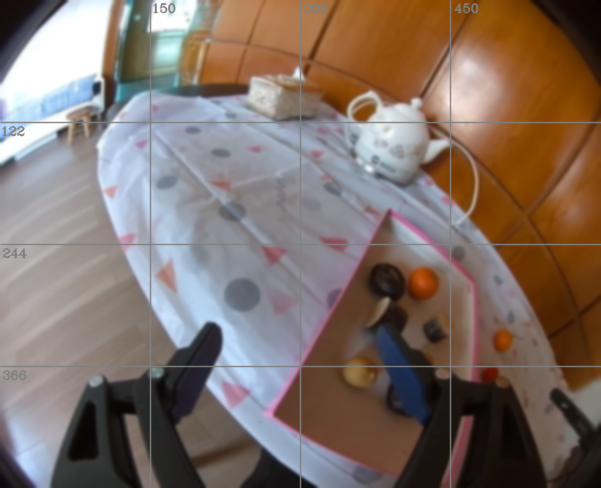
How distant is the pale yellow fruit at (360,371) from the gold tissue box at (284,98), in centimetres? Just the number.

54.0

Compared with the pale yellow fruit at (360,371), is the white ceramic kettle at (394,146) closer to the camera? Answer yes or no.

no

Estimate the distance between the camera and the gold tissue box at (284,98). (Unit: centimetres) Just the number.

43.4

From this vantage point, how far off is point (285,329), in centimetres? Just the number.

18.9

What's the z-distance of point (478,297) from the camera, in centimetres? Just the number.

33.2

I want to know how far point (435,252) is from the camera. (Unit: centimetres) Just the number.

30.8

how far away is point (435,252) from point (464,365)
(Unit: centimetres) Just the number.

17.4

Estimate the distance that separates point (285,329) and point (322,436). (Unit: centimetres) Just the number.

9.6

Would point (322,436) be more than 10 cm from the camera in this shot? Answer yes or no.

yes

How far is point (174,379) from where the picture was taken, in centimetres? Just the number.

6.4

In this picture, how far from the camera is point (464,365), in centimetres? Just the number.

20.6

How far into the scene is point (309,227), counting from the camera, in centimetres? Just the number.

27.7

